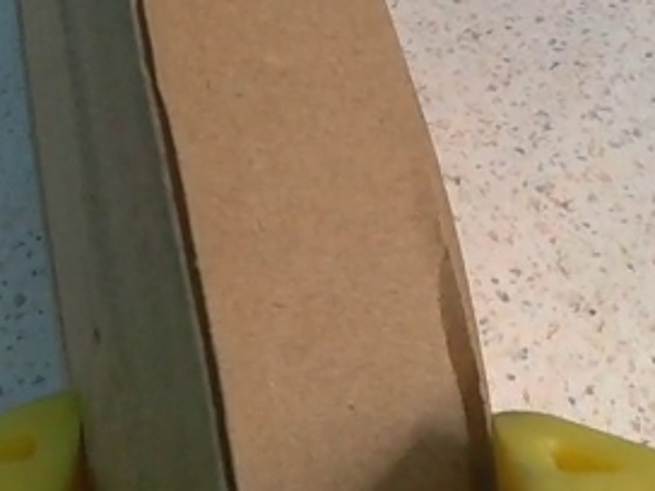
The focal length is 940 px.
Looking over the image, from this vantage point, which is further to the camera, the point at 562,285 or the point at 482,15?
the point at 482,15

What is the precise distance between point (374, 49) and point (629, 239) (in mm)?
218

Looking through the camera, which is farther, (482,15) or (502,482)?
(482,15)

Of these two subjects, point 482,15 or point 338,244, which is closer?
point 338,244

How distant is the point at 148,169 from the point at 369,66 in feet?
0.102

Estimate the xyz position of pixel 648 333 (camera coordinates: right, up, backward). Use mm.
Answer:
(98, -26, -296)

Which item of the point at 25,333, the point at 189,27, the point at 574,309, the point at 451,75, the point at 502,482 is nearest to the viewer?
the point at 502,482

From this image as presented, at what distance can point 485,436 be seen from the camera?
9.7cm

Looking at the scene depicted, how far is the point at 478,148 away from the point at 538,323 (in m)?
0.064

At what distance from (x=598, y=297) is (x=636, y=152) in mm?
60

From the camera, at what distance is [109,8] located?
10.7cm

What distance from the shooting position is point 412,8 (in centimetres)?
34.8

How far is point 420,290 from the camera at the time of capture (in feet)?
0.341

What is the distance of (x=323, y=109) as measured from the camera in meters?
0.109

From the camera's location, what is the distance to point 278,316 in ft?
0.319

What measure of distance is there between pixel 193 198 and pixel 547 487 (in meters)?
0.044

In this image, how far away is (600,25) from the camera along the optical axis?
0.354m

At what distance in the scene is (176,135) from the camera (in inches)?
3.92

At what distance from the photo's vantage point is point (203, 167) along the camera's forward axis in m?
0.099

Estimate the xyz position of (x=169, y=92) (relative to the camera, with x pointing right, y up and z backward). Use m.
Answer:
(-0.017, 0.017, -0.101)

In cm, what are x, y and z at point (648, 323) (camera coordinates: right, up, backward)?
(9.9, -2.3, -29.8)

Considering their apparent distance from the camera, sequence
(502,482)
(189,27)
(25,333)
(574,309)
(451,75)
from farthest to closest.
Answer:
(451,75)
(574,309)
(25,333)
(189,27)
(502,482)

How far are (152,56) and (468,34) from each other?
26.0cm
